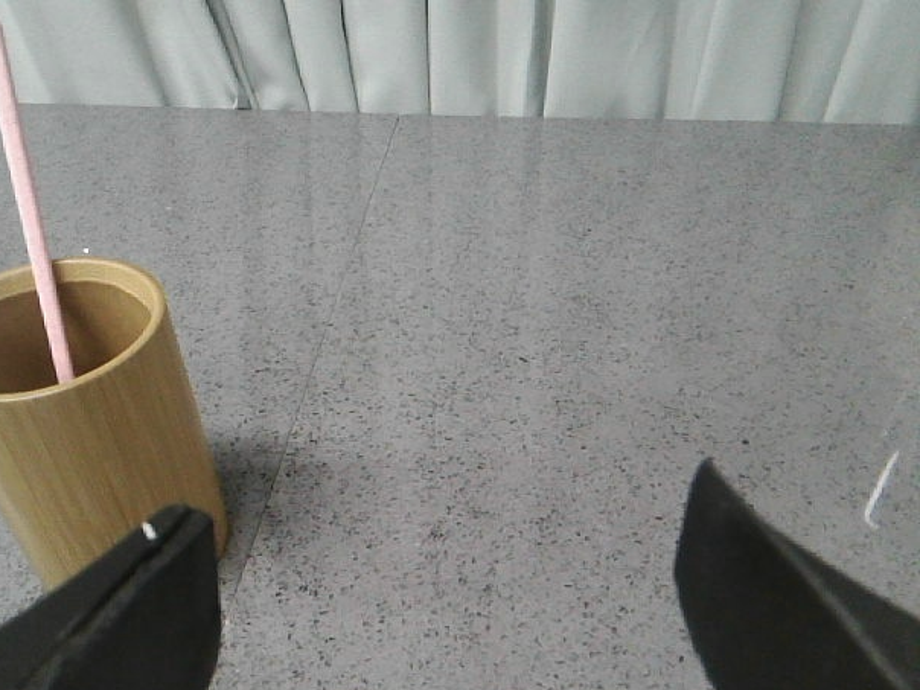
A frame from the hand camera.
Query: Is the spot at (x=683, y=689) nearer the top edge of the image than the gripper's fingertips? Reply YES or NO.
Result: NO
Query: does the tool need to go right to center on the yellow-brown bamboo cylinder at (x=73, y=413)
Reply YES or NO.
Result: NO
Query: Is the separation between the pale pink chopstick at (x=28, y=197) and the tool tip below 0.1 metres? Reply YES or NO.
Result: NO
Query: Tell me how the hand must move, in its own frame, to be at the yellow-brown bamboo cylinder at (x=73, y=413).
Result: 0.119 metres left, then 0.035 metres down, then 0.123 metres forward
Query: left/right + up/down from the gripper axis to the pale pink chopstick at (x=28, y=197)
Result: 0.153 metres left, then 0.025 metres up
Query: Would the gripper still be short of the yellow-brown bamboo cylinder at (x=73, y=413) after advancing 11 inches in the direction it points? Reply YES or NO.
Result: NO
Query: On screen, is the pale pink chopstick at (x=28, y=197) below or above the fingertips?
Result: above
